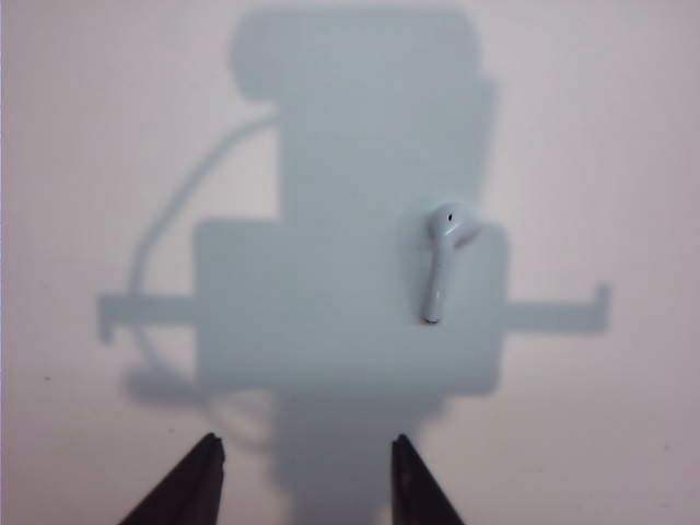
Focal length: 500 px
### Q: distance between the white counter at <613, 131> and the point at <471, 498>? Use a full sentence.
Going straight from the white counter at <613, 131> to the point at <471, 498> covers 5.8 inches.

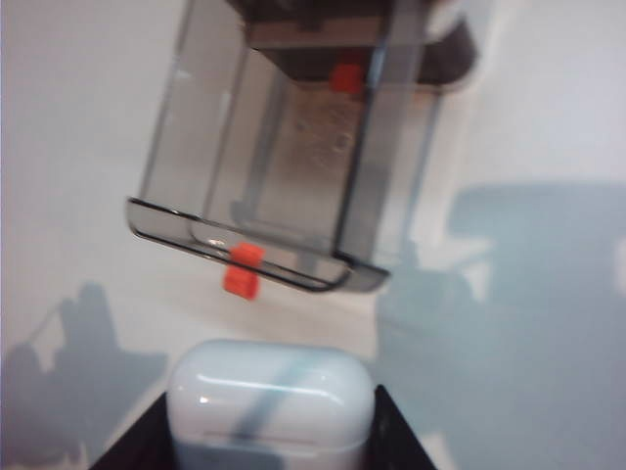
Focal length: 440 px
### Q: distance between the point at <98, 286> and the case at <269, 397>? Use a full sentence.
Going straight from the point at <98, 286> to the case at <269, 397> covers 13.4 inches.

